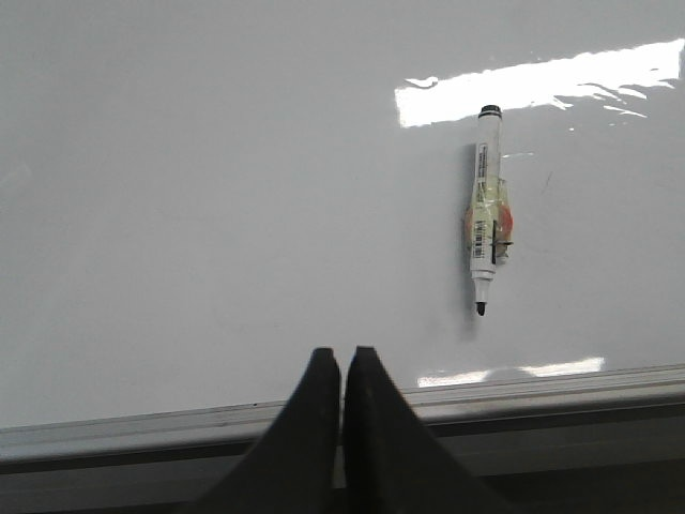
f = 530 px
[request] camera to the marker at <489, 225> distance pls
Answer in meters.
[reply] 0.325 meters
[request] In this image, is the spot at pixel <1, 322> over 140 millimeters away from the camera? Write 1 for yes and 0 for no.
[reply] 1
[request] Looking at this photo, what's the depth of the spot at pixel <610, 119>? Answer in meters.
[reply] 0.366 meters
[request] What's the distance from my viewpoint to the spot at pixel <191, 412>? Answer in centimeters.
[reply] 32.0 centimeters
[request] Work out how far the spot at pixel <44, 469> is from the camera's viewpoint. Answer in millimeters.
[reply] 314 millimeters
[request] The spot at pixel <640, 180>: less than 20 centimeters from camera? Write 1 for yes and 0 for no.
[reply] 0
